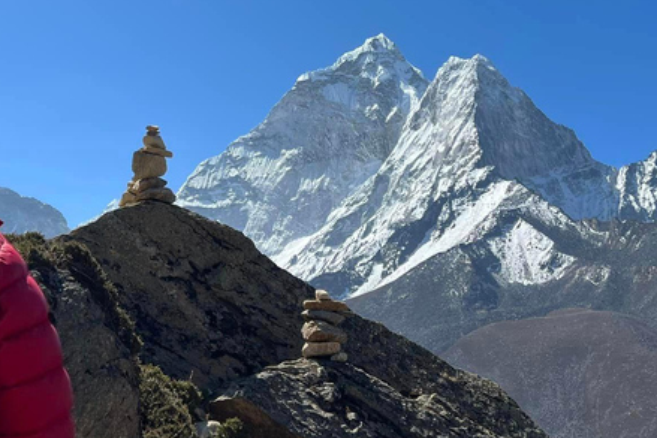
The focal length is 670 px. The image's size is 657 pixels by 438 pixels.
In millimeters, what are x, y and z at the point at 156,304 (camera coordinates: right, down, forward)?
(-4178, 2046, 16357)

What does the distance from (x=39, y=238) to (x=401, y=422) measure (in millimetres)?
7919

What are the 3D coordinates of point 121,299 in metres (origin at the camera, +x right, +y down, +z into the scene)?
(-4.84, 1.88, 15.78)

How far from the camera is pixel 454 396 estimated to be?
1770 cm

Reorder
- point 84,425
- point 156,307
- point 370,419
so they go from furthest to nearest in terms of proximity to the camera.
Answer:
point 156,307 > point 370,419 > point 84,425

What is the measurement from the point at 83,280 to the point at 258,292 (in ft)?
24.0

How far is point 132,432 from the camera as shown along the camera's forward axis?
9.95 m

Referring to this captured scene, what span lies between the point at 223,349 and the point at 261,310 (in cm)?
190

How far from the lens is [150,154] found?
18191 mm

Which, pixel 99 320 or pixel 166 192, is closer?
pixel 99 320

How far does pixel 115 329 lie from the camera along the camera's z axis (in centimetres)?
1132

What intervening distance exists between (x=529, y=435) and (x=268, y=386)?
8.16 meters

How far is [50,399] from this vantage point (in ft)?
9.75

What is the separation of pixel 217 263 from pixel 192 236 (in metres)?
1.01

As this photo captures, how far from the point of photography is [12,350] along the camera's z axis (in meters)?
2.87

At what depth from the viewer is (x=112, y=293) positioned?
1283 cm

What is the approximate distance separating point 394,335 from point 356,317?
4.64ft

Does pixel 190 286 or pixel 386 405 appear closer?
pixel 386 405

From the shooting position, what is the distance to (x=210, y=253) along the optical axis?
59.7 feet

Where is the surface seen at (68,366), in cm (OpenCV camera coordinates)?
(-377, 213, 979)

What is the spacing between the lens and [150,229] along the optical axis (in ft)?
57.2

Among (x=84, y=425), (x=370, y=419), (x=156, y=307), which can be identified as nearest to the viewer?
(x=84, y=425)

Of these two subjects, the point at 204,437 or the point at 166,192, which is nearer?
the point at 204,437
